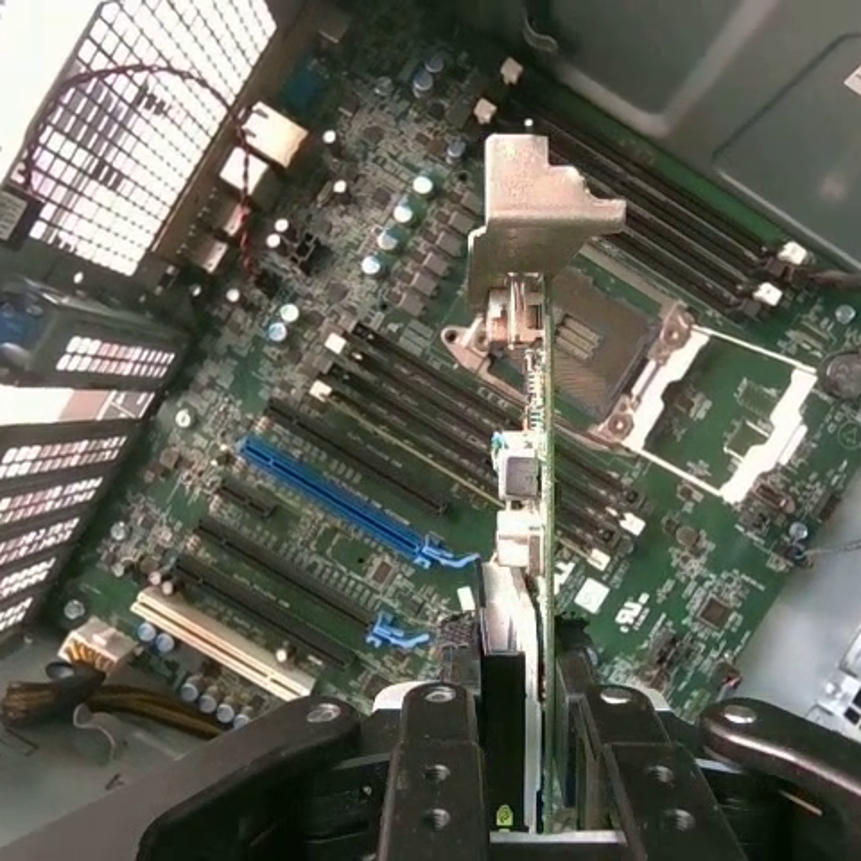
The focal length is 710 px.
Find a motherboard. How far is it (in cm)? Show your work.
Location: (298, 524)
Edges: (190, 284), (765, 615)
Size in the image = √((765 - 190)² + (615 - 284)²) = 663 px
True size ≈ 29.7 cm
Depth = focal length · true size / size in the image = 710 · 29.7 / 663 = 31.8 cm
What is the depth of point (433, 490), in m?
0.317
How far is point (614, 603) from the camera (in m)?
0.324
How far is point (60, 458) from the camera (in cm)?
25.5
